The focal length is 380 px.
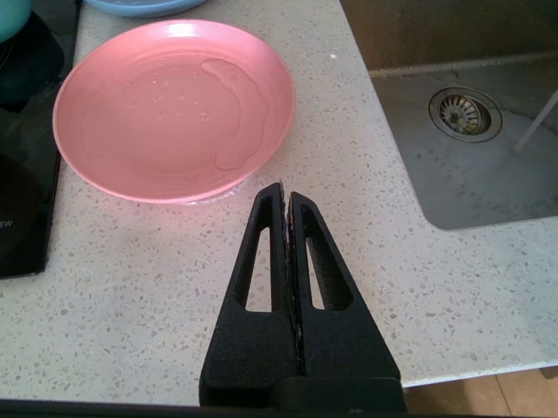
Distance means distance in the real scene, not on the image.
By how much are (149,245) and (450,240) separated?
0.23m

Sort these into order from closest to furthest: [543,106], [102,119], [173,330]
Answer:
[173,330] → [102,119] → [543,106]

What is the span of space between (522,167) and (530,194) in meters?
0.05

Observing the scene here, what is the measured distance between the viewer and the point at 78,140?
30.8 centimetres

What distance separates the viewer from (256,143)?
0.32 meters

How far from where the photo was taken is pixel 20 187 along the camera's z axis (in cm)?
29.7

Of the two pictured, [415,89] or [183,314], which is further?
[415,89]

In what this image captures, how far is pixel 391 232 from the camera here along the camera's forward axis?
0.974 ft

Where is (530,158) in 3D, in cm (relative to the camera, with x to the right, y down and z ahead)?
(37.4, -7.5, 60.2)

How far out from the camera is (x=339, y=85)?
1.216ft

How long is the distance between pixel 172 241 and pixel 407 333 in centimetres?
17.9

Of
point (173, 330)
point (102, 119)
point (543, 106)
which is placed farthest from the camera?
point (543, 106)

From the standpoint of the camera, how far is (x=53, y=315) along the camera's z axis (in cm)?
25.4

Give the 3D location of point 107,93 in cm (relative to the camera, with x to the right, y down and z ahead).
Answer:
(-16.3, -11.0, 35.0)

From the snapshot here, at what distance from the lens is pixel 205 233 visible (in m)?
0.29

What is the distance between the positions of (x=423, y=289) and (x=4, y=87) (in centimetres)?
42.0

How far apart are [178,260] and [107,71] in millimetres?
211

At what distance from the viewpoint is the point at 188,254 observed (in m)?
0.28

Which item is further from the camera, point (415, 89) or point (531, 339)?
point (415, 89)

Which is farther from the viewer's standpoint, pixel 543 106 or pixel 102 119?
pixel 543 106

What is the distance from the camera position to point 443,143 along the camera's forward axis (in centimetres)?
60.7

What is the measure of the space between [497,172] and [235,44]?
1.421 ft

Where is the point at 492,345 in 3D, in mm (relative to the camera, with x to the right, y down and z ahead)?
(140, 90, 261)
